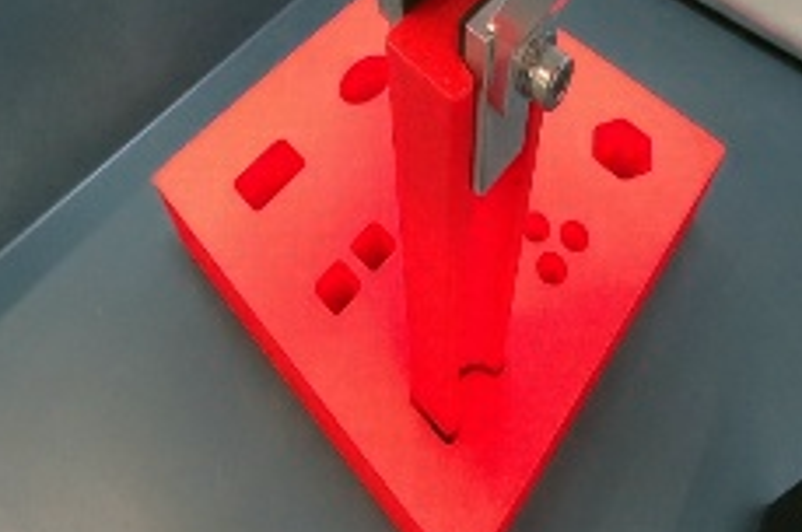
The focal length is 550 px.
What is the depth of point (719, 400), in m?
0.290
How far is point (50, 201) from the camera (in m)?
0.349
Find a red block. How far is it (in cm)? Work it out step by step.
Pixel: (285, 201)
Opposite edges: (303, 48), (594, 380)
Size in the image = sqrt((594 - 303)**2 + (380 - 48)**2) = 441 px
Real size ~ 22.5 cm
Distance = focal length * real size / size in the image = 550 * 22.5 / 441 = 28.1 cm
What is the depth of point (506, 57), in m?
0.116
